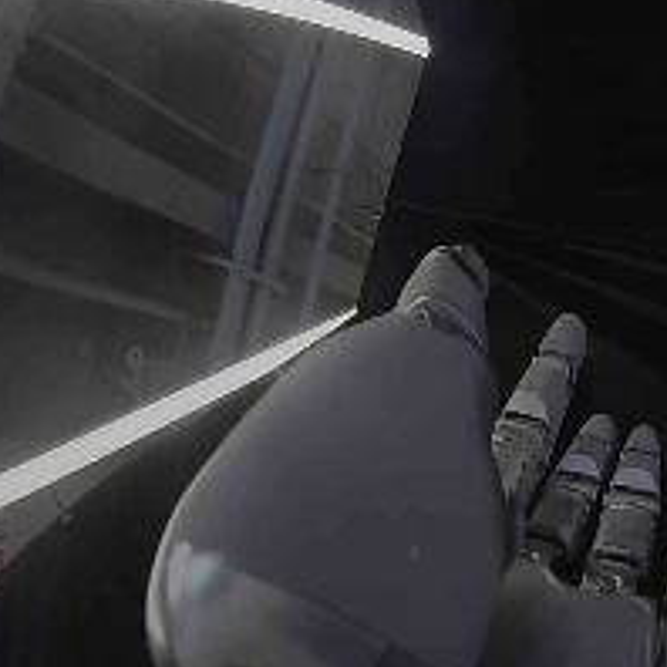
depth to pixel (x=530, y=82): 1.28 meters
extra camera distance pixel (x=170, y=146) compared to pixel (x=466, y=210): 0.86 meters
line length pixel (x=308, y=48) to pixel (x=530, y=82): 1.56 meters
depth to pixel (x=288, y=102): 2.42 meters
